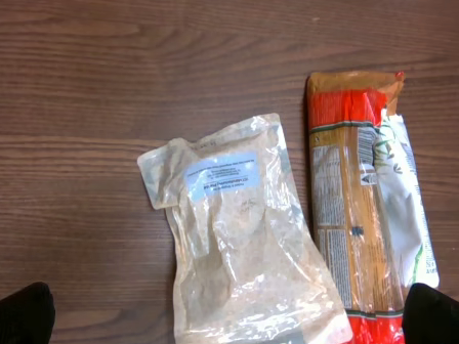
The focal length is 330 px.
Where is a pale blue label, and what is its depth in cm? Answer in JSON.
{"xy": [222, 173], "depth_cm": 30.9}
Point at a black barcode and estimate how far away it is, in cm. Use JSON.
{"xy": [366, 131], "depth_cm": 31.2}
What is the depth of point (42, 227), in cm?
30.4
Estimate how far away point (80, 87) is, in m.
0.327
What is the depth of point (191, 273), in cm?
30.7
